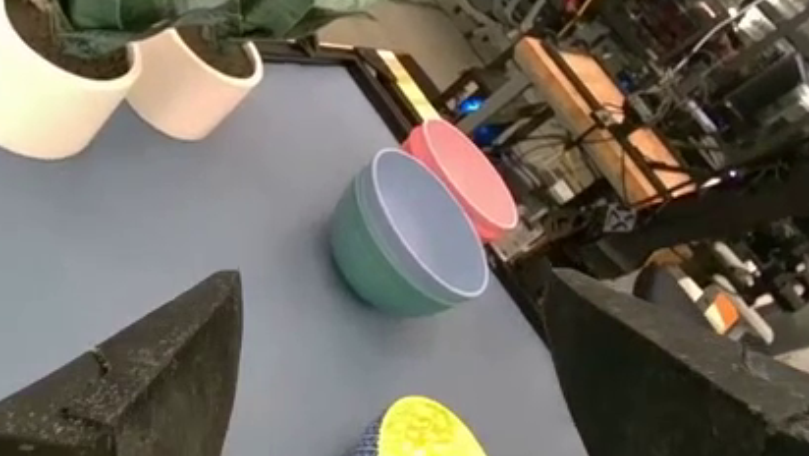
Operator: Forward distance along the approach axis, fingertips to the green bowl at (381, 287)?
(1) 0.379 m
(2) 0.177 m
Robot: 1
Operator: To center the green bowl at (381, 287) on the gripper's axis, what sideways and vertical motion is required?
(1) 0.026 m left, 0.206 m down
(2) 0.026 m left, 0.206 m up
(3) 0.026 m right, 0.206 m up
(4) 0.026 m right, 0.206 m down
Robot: 4
